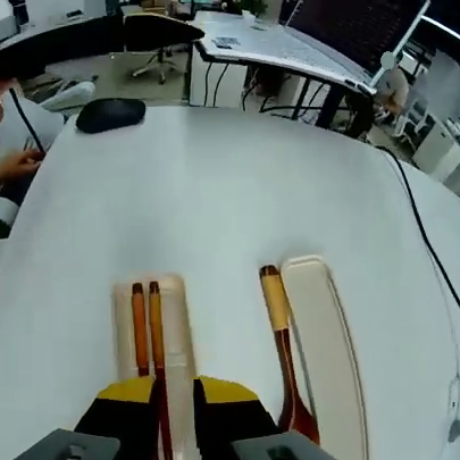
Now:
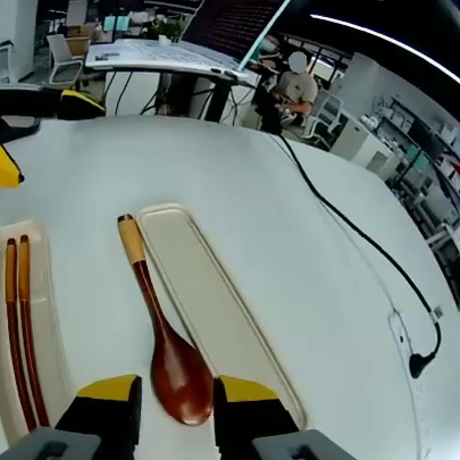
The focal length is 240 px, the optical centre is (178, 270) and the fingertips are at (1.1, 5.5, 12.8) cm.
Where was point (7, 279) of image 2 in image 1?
[137, 335]
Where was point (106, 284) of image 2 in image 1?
[247, 350]
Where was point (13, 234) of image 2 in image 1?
[140, 279]
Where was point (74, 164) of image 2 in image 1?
[198, 182]
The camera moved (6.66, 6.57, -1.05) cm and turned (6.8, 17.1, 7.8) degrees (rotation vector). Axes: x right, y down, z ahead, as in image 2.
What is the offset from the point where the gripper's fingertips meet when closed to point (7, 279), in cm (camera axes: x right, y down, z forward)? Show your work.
Same point in image 1: (137, 335)
Lens distortion: large, but it mostly cancels out here
Corrected for the turn = (137, 335) rotated by (-6.8, -17.1, -7.8) degrees = (66, 386)
Disparity in y = 386 - 279 = 107 px
Pixels from centre = 386 - 270 = 116 px
Depth = (focal length * move down - pixels from centre * move ahead) / disparity = (240 * 6.57 - 116 * (-1.05)) / 107 = (1576.8 - (-121.8)) / 107 = 1698.6 / 107 = 15.9 cm
Right of the camera ≈ -13.9 cm
Down from the camera ≈ 0.8 cm
From the fingertips = (right, down, depth) - fingertips = (-13.9, 0.8, 15.9) - (1.1, 5.5, 12.8) = (-15.0, -4.7, 3.1) cm
Would closing now pinch that exact spot? no
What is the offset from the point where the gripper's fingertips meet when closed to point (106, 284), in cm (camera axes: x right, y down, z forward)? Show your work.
Same point in image 1: (247, 350)
Lens distortion: small
Corrected for the turn = (247, 350) rotated by (-6.8, -17.1, -7.8) degrees = (187, 373)
Disparity in y = 373 - 284 = 89 px
Pixels from centre = 373 - 270 = 103 px
Depth = (focal length * move down - pixels from centre * move ahead) / disparity = (240 * 6.57 - 103 * (-1.05)) / 89 = (1576.8 - (-108.15)) / 89 = 1684.95 / 89 = 18.9 cm
Right of the camera ≈ -5.9 cm
Down from the camera ≈ 1.2 cm
From the fingertips = (right, down, depth) - fingertips = (-5.9, 1.2, 18.9) - (1.1, 5.5, 12.8) = (-7.0, -4.3, 6.1) cm
Would closing now pinch that exact spot? no
